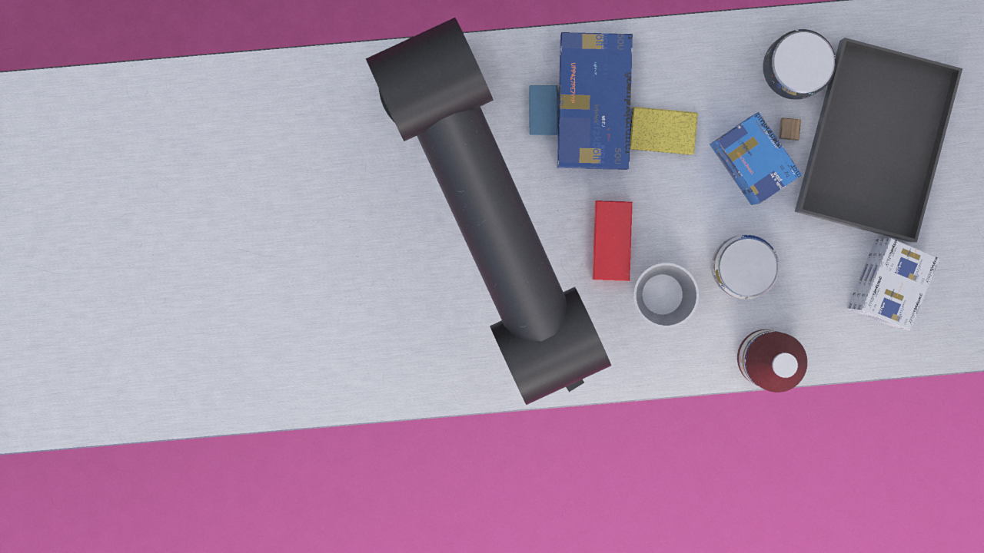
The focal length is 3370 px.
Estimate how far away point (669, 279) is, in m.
4.432
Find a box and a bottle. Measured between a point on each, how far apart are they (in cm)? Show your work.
Box: at (756, 159), depth ≈ 427.8 cm
Bottle: at (772, 360), depth ≈ 416.6 cm
Difference across the image ≈ 25.3 cm
Depth difference = 427.8 - 416.6 = 11.2 cm
Distance = √(difference across the image² + depth difference²) = √(25.3² + 11.2²) = 27.7 cm
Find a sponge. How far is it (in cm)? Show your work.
Pixel: (663, 130)
Edge pixels: (630, 127), (695, 133)
Size in pixels = √((695 - 630)² + (133 - 127)²) = 65 px
True size ≈ 8.6 cm
Distance from the camera = focal length · true size / size in pixels = 3370 · 8.6 / 65 = 445.9 cm
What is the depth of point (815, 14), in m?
4.433
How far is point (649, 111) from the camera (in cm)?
440.9
